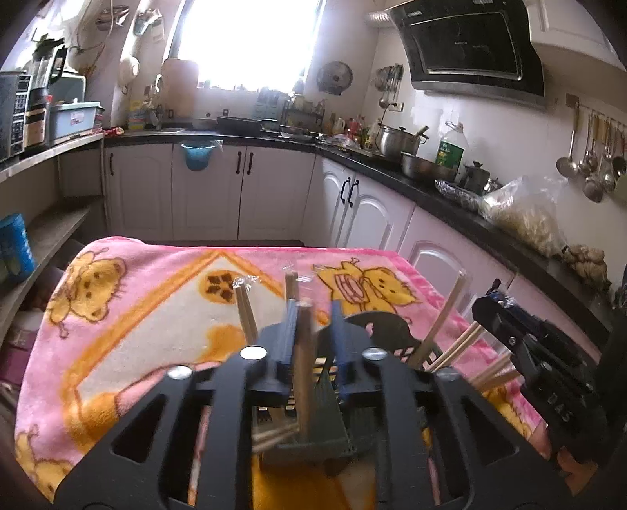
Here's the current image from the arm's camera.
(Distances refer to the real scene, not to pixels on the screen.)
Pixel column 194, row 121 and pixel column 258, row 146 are 2.0 feet apart.
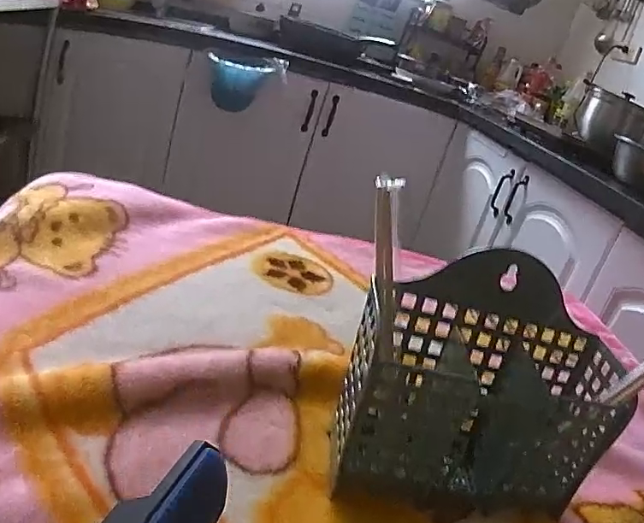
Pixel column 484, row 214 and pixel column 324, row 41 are 2.5 feet apart.
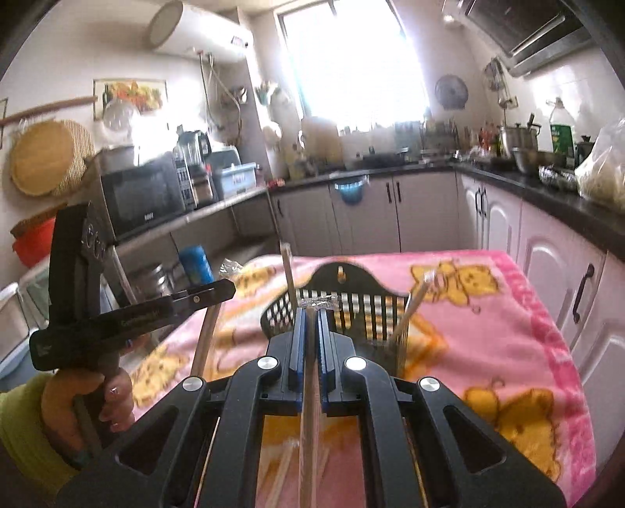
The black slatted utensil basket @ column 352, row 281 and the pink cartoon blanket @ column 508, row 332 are 0.9 feet apart.
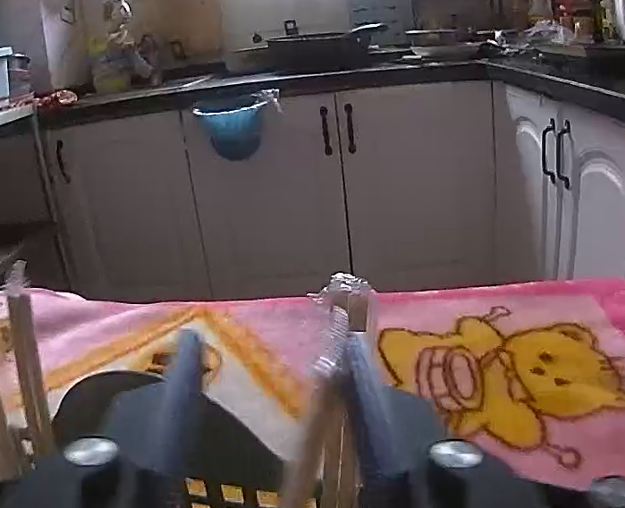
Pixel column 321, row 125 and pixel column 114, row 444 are 4.4 feet apart.
